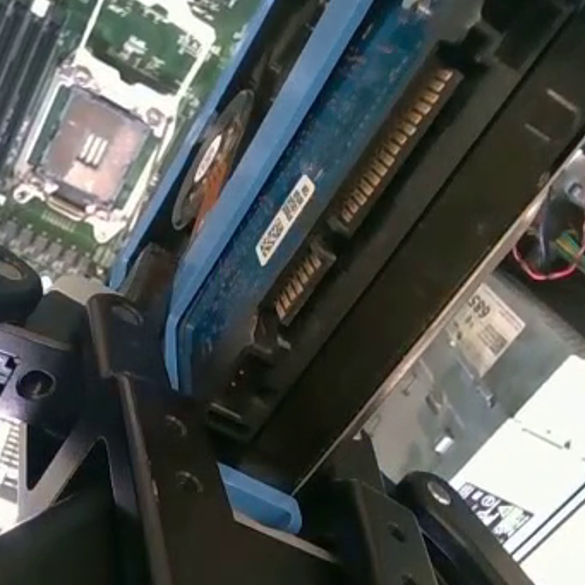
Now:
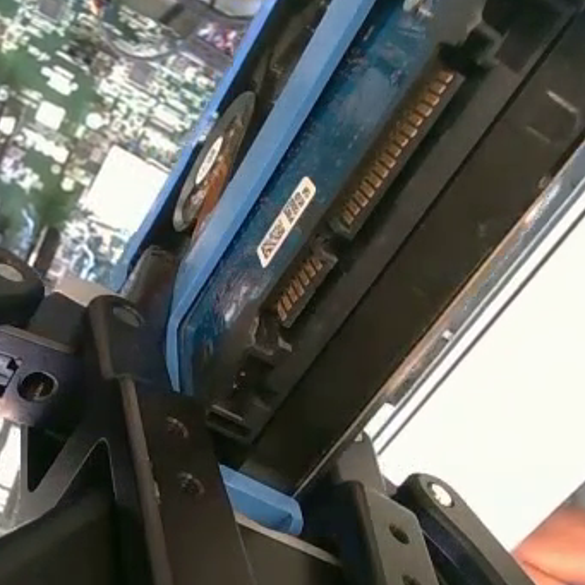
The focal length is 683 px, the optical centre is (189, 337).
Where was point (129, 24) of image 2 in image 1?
hidden
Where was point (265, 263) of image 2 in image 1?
moved
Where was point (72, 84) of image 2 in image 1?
hidden
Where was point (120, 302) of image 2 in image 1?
on the gripper
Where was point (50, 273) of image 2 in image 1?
hidden
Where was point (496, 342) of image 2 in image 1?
out of view
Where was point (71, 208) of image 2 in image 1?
hidden
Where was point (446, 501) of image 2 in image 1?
on the gripper
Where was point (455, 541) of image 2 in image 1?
on the gripper
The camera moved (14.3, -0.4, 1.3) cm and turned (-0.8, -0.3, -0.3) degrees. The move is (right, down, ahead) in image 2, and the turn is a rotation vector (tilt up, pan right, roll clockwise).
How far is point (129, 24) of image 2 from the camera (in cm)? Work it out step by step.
In image 1: hidden, so can't triangulate
Depth ≈ 37.8 cm
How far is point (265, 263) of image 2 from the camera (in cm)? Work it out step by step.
In image 1: it moved, so can't triangulate
Depth ≈ 11.1 cm
